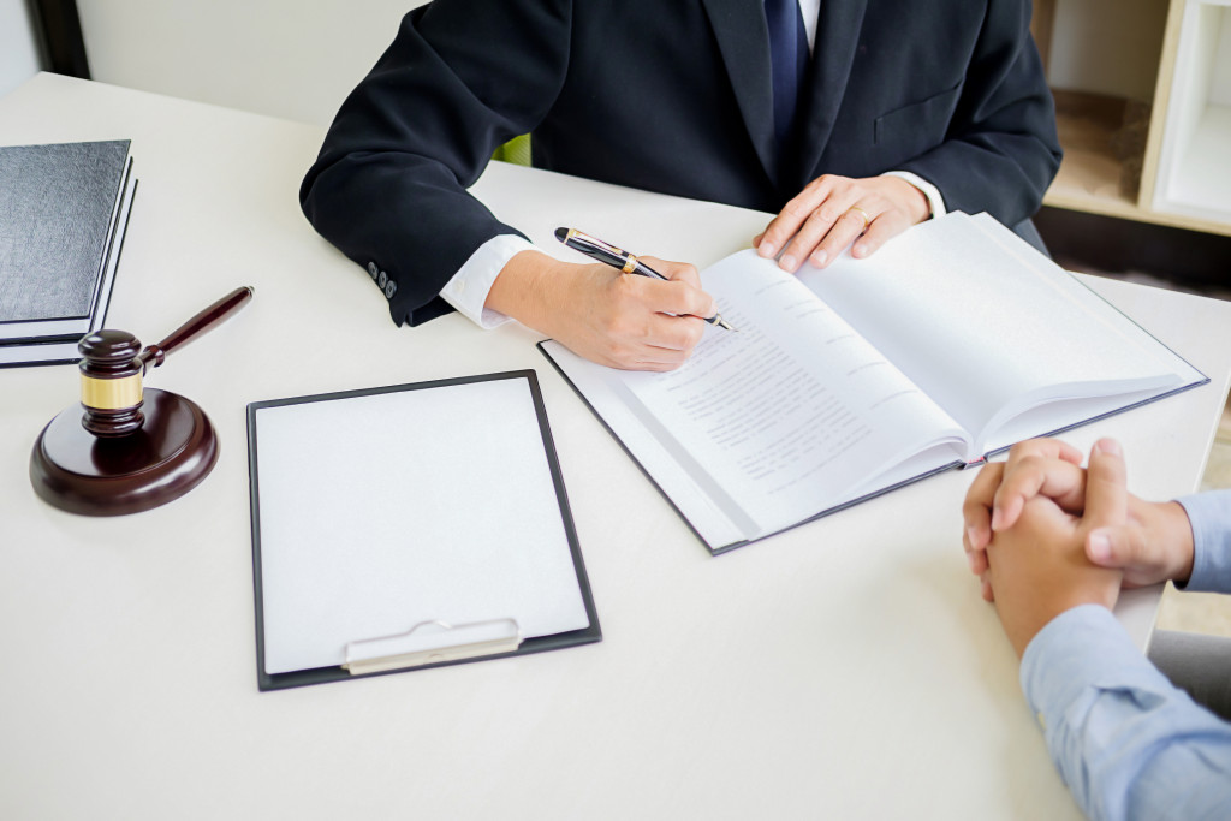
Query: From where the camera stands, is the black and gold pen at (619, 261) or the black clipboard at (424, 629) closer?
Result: Out of the black and gold pen at (619, 261) and the black clipboard at (424, 629), closest to the camera is the black clipboard.
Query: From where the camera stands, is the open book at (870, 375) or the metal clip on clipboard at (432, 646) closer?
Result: Out of the open book at (870, 375) and the metal clip on clipboard at (432, 646), closest to the camera is the metal clip on clipboard.
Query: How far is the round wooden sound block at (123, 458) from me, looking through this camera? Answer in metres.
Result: From where the picture was taken, the round wooden sound block at (123, 458) is about 1.012 m away.
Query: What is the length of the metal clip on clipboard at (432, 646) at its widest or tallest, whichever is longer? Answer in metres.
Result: Lengthwise, the metal clip on clipboard at (432, 646) comes in at around 0.103 m.
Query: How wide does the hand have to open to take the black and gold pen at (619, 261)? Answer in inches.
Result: Measured across, the black and gold pen at (619, 261) comes to 0.5 in.
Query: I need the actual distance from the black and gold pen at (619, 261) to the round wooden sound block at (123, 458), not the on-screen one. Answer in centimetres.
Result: Going straight from the black and gold pen at (619, 261) to the round wooden sound block at (123, 458) covers 36.3 cm.
